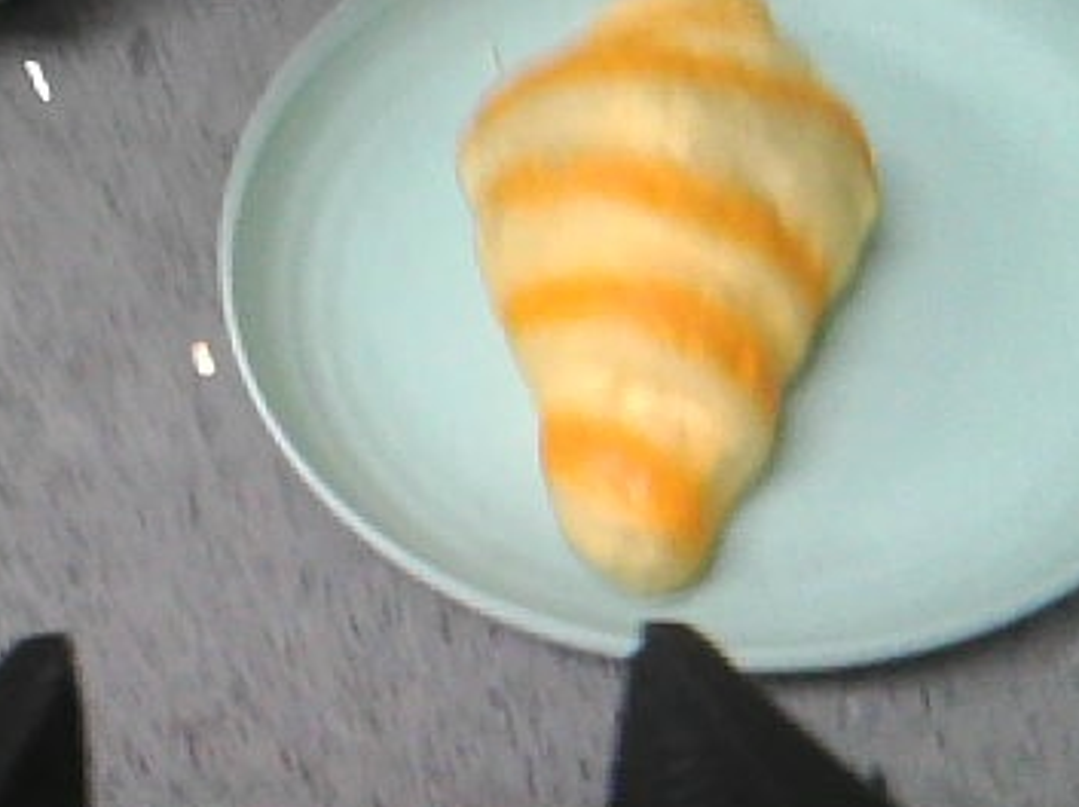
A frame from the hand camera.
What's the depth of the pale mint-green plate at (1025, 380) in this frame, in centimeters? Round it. 30 cm from the camera.
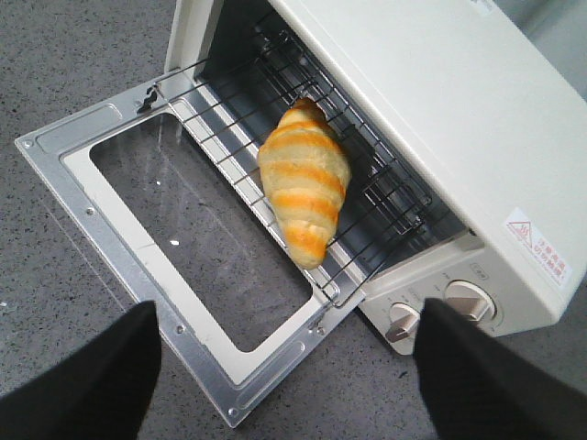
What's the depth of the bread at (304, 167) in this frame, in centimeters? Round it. 36 cm from the camera.
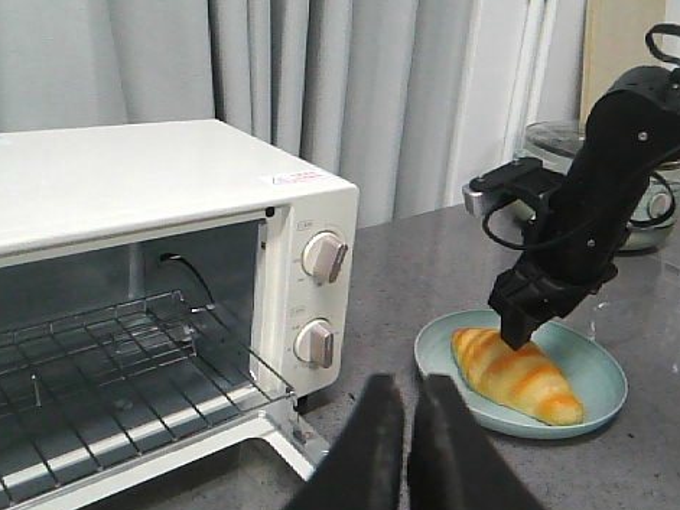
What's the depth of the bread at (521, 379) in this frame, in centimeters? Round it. 63 cm from the camera.
